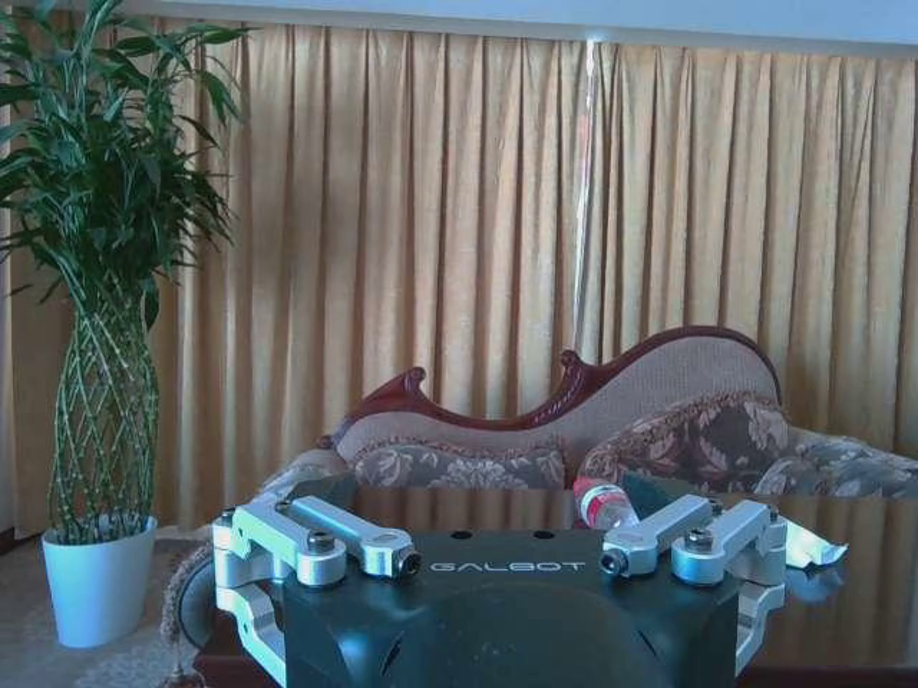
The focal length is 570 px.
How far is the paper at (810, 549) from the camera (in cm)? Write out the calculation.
Physical size ≈ 4.0 cm
Endpoints: (803, 568), (817, 535)
Size in pixels = √((817 − 803)² + (568 − 535)²) = 36 px
Depth = focal length × physical size / size in pixels = 570 × 4.0 / 36 = 63.3 cm
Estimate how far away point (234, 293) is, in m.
2.533
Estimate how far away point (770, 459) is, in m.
1.781
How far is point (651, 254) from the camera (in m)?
2.665
